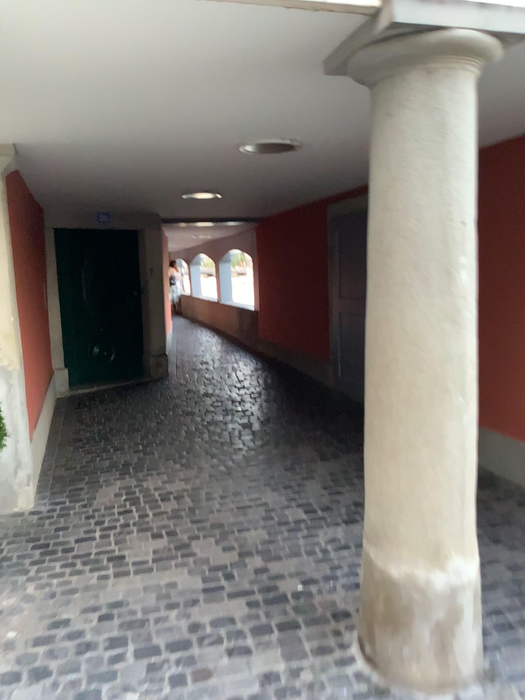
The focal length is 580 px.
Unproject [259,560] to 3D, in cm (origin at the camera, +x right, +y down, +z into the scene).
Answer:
(-1, 107, 285)

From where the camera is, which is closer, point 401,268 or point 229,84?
point 401,268

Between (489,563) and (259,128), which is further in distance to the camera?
(259,128)

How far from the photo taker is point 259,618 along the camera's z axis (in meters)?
2.41

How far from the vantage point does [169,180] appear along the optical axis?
4.65m

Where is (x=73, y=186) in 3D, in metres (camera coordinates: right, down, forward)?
(-1.46, -1.22, 4.52)

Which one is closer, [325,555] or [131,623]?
[131,623]

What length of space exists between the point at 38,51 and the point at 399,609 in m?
2.24

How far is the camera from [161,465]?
13.8ft

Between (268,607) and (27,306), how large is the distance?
8.50 feet

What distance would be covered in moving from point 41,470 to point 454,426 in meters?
3.18

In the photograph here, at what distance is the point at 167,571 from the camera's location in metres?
2.77

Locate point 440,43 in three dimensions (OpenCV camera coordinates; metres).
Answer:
(0.54, -0.90, 1.74)

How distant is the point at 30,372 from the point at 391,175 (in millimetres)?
2854

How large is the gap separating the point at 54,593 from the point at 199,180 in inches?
129

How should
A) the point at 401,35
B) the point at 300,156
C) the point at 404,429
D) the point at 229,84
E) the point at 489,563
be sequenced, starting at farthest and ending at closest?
the point at 300,156, the point at 489,563, the point at 229,84, the point at 404,429, the point at 401,35

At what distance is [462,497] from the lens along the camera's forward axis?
198 centimetres

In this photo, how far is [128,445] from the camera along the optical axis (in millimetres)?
4676

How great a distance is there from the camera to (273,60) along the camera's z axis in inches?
81.3

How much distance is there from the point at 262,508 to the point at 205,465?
2.87 feet

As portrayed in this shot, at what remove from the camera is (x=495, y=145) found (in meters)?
3.74

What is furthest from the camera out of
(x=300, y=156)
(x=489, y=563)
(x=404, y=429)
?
(x=300, y=156)

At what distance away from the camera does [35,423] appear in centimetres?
403
